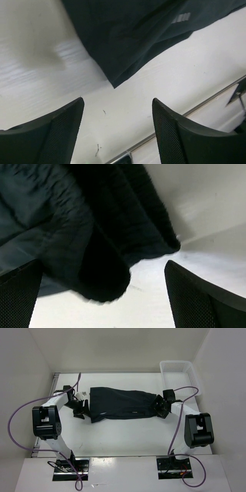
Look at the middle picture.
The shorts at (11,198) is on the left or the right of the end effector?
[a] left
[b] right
a

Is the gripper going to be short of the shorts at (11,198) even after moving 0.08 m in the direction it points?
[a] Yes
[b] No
b

